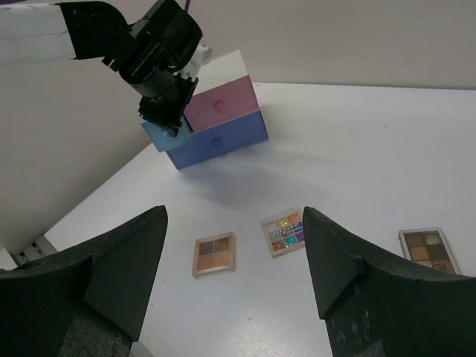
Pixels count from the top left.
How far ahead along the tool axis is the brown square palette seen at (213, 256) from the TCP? Close to 0.122 m.
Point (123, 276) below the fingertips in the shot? Yes.
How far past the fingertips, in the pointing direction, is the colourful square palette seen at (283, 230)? The colourful square palette seen at (283, 230): 0.155 m.
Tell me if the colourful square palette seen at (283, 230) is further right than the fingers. yes
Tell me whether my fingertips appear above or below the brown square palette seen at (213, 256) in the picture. In the picture, the fingertips are above the brown square palette seen at (213, 256).
